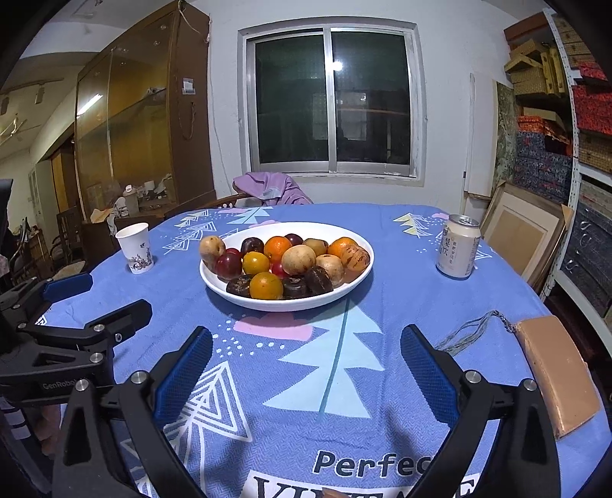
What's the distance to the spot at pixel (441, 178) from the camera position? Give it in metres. 1.236 m
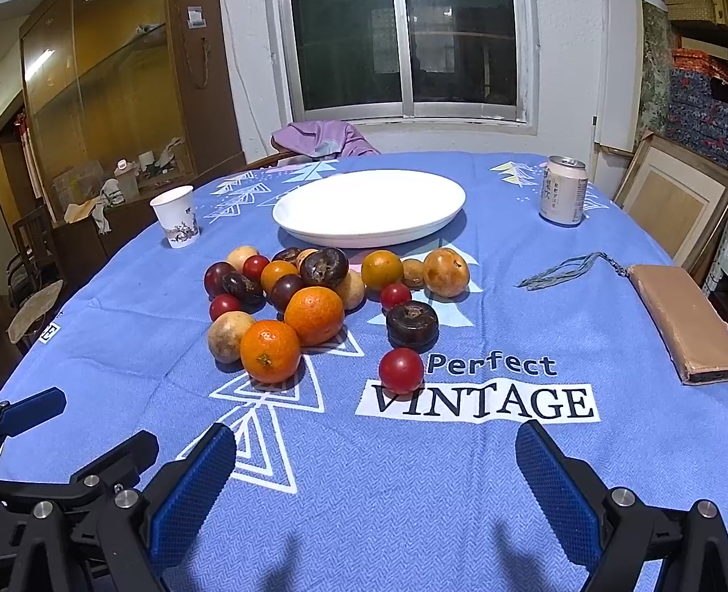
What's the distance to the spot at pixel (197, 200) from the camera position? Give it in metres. 0.690 m
